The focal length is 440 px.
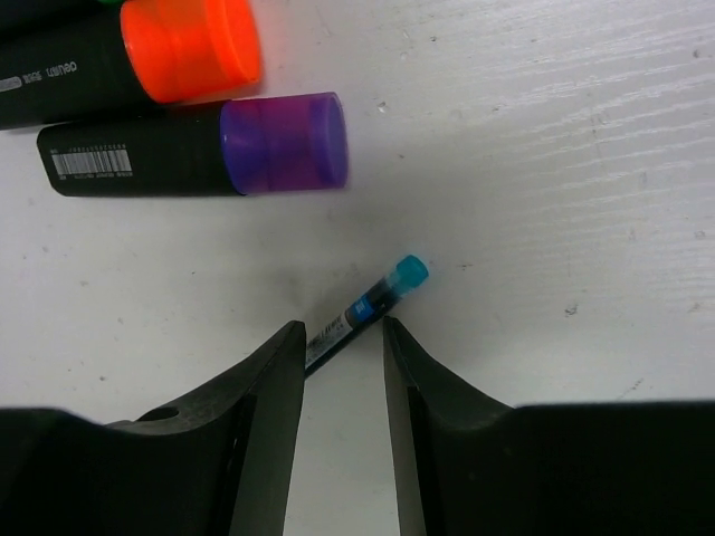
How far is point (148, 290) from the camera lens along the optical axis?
0.172 m

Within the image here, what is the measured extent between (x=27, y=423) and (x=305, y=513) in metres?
0.194

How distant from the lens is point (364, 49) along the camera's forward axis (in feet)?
0.392

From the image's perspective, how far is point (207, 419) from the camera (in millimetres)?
69

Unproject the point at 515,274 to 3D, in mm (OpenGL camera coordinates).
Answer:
(47, -1, -133)

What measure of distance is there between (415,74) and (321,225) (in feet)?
0.173

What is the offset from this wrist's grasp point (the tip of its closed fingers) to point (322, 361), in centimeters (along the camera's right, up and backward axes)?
(-0.8, -1.4, -1.2)

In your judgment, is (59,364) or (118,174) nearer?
(118,174)

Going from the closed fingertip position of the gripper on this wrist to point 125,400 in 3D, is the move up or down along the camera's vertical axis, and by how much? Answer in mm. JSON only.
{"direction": "down", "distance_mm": 40}

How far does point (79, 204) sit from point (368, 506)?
0.550 feet

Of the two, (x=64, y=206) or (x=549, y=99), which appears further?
(x=64, y=206)

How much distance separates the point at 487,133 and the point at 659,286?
66 mm

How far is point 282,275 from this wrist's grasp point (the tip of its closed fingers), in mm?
28

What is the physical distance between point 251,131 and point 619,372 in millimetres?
132

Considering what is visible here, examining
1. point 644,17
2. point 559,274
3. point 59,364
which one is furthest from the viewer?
point 59,364

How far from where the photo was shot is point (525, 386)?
0.147 metres

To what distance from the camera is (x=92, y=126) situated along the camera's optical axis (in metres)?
0.138

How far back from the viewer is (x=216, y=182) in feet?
0.426

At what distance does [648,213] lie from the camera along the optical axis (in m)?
0.118

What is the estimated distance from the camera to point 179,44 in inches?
4.49

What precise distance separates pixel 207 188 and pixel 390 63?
0.064 metres

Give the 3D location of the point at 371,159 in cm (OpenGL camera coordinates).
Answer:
(0.3, 3.3, -13.0)

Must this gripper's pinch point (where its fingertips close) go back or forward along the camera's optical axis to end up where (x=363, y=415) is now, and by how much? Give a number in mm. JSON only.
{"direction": "forward", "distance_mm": 20}

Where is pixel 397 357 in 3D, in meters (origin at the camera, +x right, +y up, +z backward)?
(0.009, -0.021, -0.106)

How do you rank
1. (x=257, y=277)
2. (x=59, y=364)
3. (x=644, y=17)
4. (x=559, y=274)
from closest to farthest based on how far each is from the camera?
(x=644, y=17), (x=559, y=274), (x=257, y=277), (x=59, y=364)

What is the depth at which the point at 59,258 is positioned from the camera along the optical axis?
177 mm

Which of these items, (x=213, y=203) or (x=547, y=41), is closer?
(x=547, y=41)
